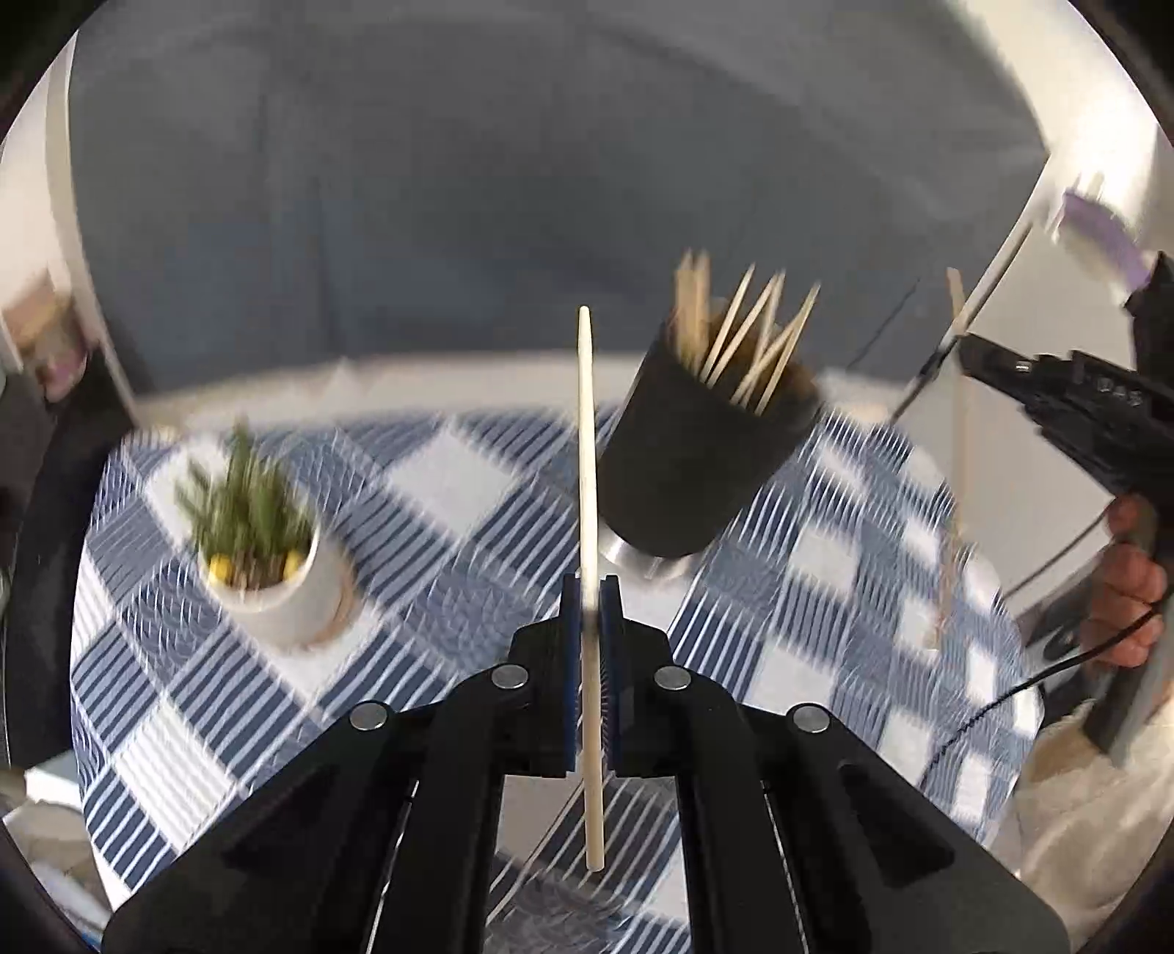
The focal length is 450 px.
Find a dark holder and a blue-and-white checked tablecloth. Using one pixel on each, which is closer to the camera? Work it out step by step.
Dark holder: at (687, 470), depth ≈ 24.5 cm
Blue-and-white checked tablecloth: at (456, 470), depth ≈ 32.5 cm
Comparison: 24.5 < 32.5
Closer: dark holder
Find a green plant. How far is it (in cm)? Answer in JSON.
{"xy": [268, 558], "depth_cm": 17.4}
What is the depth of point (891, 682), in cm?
31.1
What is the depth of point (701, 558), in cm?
34.1
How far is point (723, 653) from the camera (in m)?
0.294
